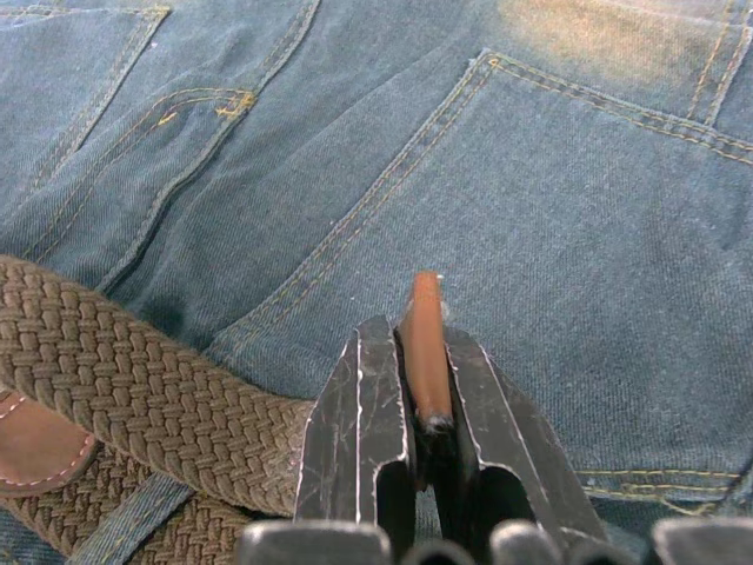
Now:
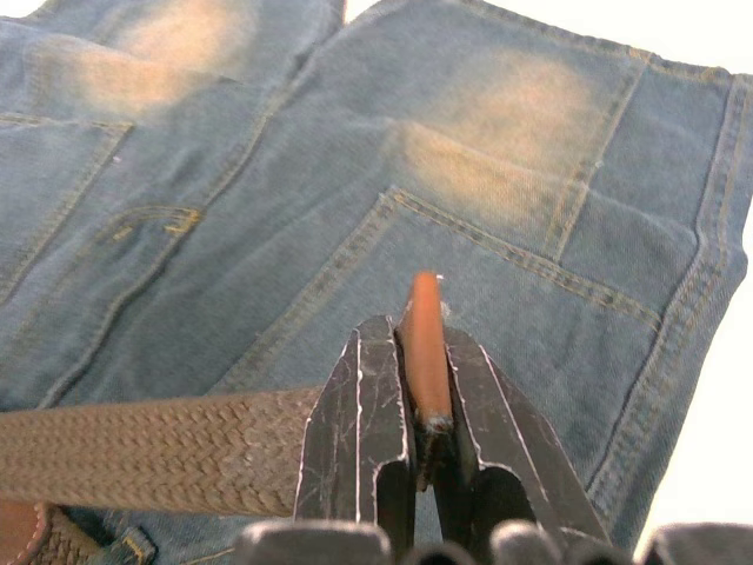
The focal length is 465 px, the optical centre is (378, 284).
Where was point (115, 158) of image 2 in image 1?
[154, 44]
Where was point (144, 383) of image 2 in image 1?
[201, 276]
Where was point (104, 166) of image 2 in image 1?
[141, 53]
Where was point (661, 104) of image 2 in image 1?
out of view
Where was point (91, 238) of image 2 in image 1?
[132, 122]
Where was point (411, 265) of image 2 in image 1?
[517, 136]
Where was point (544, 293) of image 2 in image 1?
[696, 162]
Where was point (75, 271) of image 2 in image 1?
[116, 163]
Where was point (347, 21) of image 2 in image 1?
out of view
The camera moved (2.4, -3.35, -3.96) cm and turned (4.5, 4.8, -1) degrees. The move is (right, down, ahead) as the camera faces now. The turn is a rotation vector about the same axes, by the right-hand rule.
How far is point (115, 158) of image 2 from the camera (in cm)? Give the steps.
Match in image 1: (154, 44)
Lens distortion: small
Without the rotation = (154, 44) rotated by (-4.5, -4.8, 1) degrees = (118, 75)
Shift in y = 75 - 158 = -83 px
Pixels from centre = 75 - 284 = -209 px
Depth = (focal length · move down - pixels from centre · move ahead) / shift = (465 · (-3.35) - (-209) · (-3.96)) / (-83) = (-1557.75 - 827.64) / (-83) = -2385.39 / (-83) = 28.7 cm
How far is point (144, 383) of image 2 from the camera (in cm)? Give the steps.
Match in image 1: (201, 276)
Lens distortion: small
Without the rotation = (201, 276) rotated by (-4.5, -4.8, 1) degrees = (154, 309)
Shift in y = 309 - 383 = -74 px
Pixels from centre = 309 - 284 = 25 px
Depth = (focal length · move down - pixels from centre · move ahead) / shift = (465 · (-3.35) - 25 · (-3.96)) / (-74) = (-1557.75 - (-99)) / (-74) = -1458.75 / (-74) = 19.7 cm
